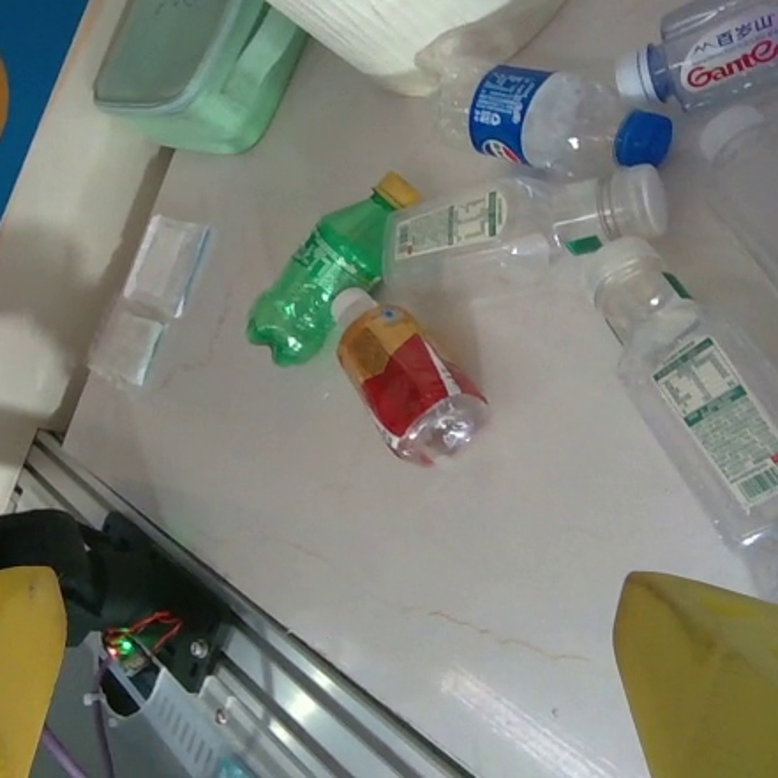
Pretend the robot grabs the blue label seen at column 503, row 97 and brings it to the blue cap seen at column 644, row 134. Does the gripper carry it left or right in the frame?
Right
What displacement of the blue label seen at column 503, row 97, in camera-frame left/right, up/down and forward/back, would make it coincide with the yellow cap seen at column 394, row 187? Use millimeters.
60 mm left, 39 mm down, 64 mm forward
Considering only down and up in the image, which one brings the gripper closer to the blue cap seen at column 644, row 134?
Up
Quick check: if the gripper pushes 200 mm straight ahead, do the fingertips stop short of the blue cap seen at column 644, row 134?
Yes
